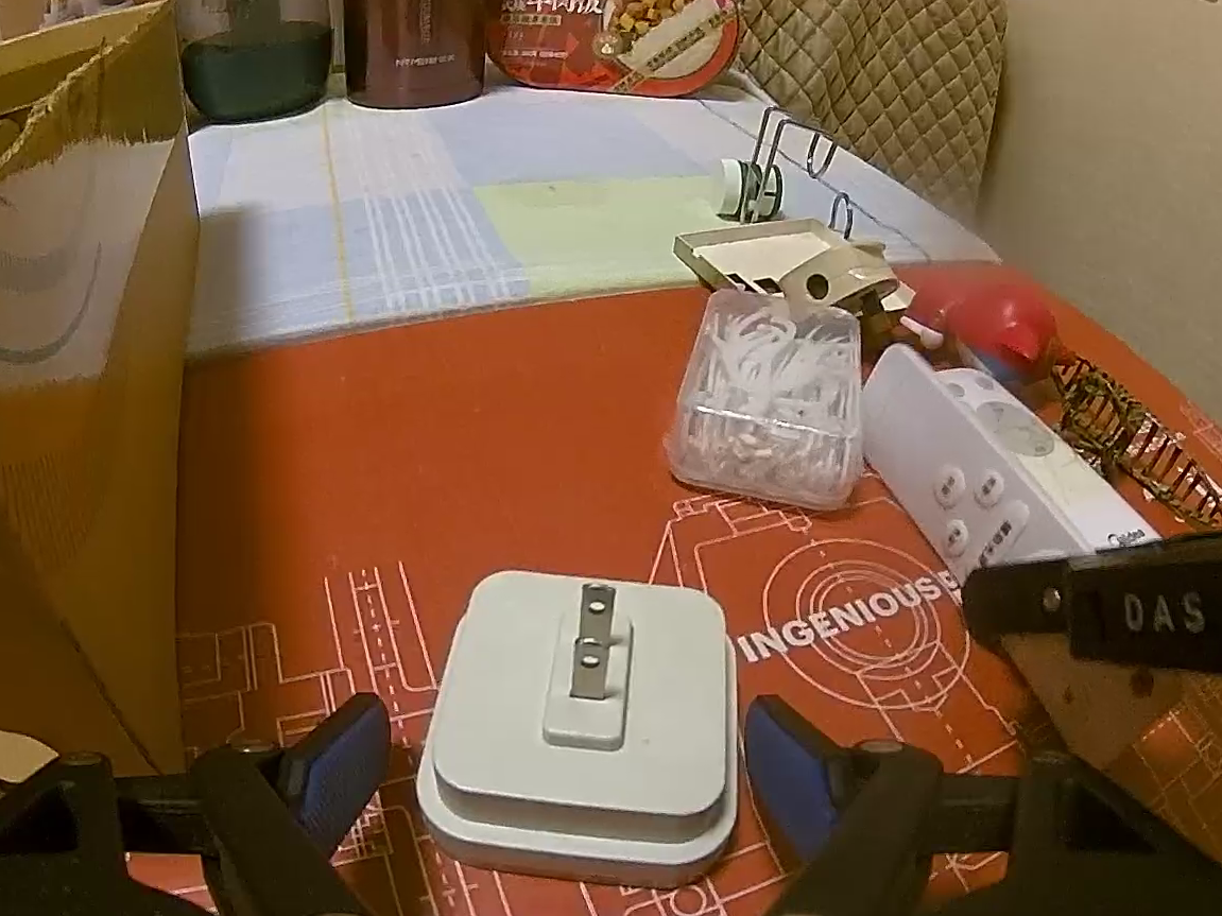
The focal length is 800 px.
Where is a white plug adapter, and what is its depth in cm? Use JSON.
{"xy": [582, 740], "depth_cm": 13.6}
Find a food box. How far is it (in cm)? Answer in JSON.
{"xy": [577, 16], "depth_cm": 54.9}
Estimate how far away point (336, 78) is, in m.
0.599
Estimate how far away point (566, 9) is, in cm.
54.7
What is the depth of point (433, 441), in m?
0.254
